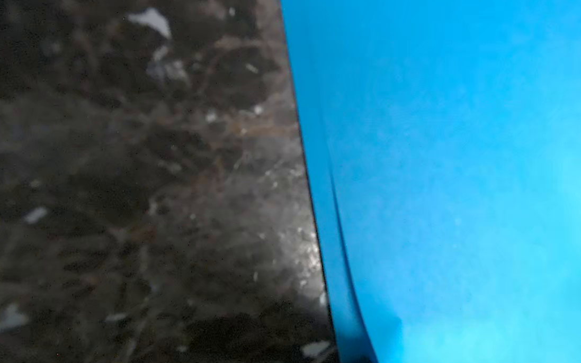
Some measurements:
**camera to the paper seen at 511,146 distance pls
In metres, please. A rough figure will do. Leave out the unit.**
0.07

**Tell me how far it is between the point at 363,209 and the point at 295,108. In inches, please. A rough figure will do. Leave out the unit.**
1

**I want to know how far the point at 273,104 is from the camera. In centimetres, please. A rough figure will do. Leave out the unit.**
7

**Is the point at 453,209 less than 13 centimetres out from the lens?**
yes

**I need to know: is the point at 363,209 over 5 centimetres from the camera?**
yes

